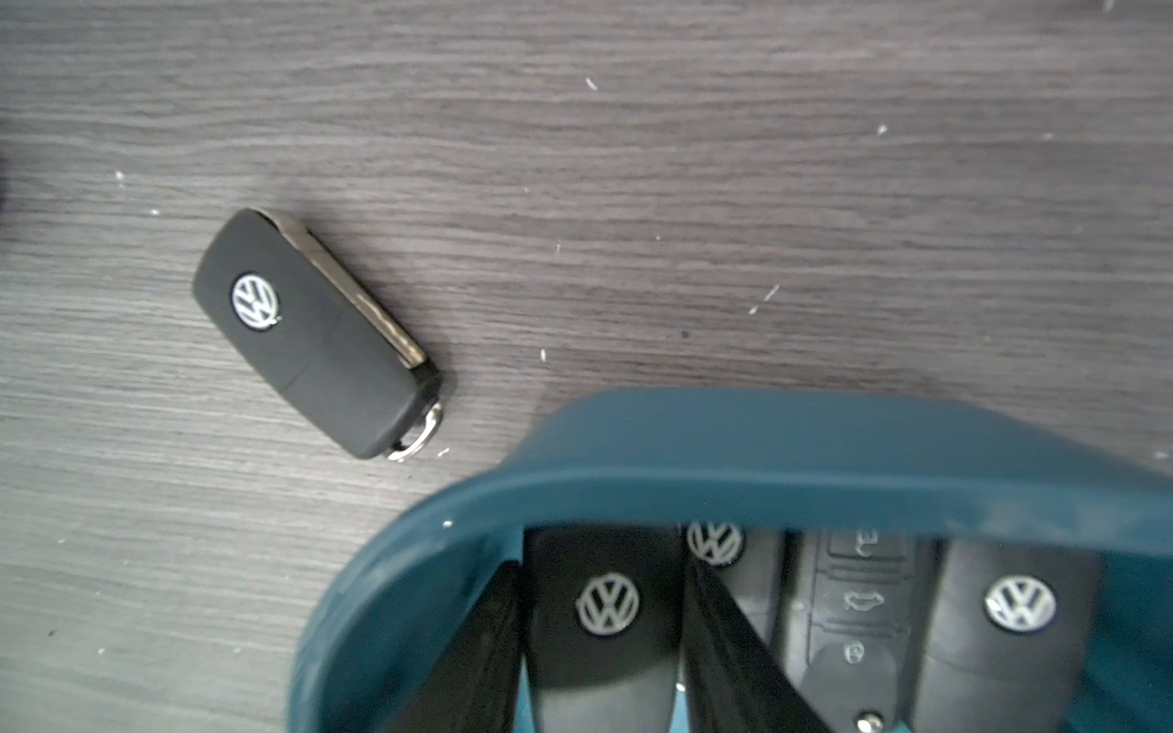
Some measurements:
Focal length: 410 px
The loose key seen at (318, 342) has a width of 3 centimeters.
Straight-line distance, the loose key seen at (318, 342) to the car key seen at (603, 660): 9 centimeters.
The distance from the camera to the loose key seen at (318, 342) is 10 centimeters.
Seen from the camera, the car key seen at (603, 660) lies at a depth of 8 centimeters.
